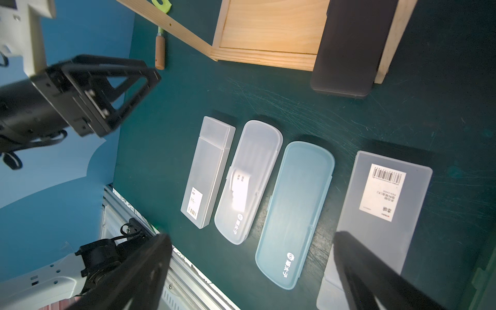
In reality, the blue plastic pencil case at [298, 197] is 0.077 m wide.
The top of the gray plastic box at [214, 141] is 0.019 m above the work surface.
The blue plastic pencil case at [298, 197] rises 0.020 m from the work surface.
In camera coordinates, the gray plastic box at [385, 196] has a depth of 0.205 m.
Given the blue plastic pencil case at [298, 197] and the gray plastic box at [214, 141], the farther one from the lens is the gray plastic box.
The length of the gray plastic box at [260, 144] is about 0.220 m.
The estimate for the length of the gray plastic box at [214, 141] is 0.214 m.
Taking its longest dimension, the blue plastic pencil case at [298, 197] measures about 0.216 m.
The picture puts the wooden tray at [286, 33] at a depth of 0.273 m.
